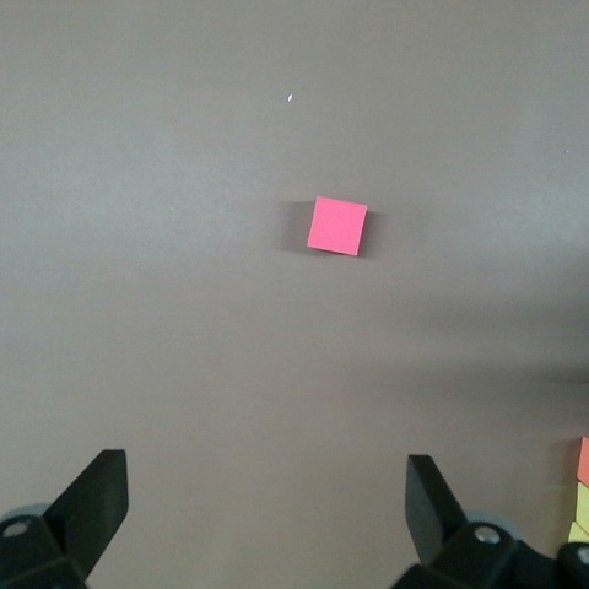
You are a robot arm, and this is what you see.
My fingers reach the pale pink block at (338, 220) once I move six centimetres to the right, twelve centimetres up and forty-one centimetres forward.
